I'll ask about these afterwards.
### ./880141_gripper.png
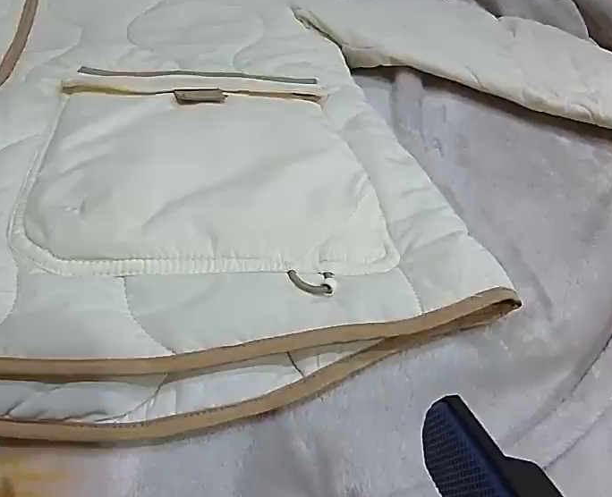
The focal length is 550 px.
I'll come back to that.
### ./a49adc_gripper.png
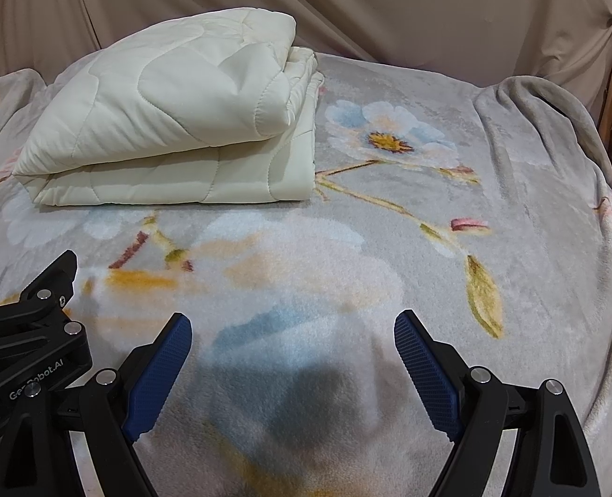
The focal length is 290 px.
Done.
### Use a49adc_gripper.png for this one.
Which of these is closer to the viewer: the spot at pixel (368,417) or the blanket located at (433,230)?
spot at pixel (368,417)

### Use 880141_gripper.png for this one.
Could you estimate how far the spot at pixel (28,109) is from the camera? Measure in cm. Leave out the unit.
26.3

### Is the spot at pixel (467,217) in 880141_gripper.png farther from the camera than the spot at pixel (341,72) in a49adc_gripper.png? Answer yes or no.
No

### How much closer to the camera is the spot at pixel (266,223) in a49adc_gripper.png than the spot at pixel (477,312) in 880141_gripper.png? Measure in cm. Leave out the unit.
3.1

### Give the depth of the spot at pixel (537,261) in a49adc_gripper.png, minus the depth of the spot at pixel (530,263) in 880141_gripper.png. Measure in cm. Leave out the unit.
-8.6

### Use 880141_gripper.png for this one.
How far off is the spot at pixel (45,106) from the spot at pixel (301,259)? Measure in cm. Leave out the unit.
16.9

